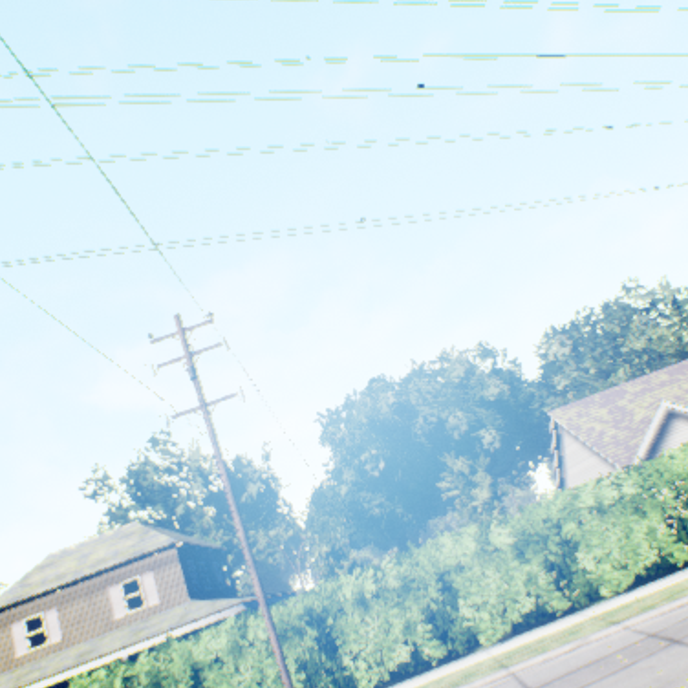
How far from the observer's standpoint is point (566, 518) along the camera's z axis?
16596 millimetres

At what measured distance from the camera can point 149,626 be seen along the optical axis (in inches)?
1027

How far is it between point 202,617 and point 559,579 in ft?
52.3

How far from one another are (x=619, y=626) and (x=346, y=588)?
7063mm

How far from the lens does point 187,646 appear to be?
15.9m

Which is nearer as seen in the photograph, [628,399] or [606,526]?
[606,526]

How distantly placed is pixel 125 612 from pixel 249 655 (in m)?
15.6

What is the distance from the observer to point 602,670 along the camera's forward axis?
32.5 ft

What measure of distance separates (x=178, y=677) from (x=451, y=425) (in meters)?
59.6

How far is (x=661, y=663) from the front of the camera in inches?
359

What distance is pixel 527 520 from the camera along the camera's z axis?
16202mm

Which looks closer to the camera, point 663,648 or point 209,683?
point 663,648

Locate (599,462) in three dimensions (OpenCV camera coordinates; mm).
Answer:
(13193, 6286, 29708)

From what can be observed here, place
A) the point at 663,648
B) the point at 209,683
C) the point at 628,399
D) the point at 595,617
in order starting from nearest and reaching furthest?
the point at 663,648, the point at 595,617, the point at 209,683, the point at 628,399

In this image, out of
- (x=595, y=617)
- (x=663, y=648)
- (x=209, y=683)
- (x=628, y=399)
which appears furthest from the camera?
(x=628, y=399)

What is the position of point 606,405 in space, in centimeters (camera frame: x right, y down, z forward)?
(1439, 357, 3178)

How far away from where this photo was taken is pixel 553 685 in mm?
10148

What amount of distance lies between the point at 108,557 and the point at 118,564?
44.4 inches

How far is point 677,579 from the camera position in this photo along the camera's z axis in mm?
14822

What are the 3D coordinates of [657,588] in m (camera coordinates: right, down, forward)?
(8.15, 6.43, 14.64)

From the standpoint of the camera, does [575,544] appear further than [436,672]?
Yes

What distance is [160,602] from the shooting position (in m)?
28.0

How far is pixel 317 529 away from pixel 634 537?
56904 millimetres
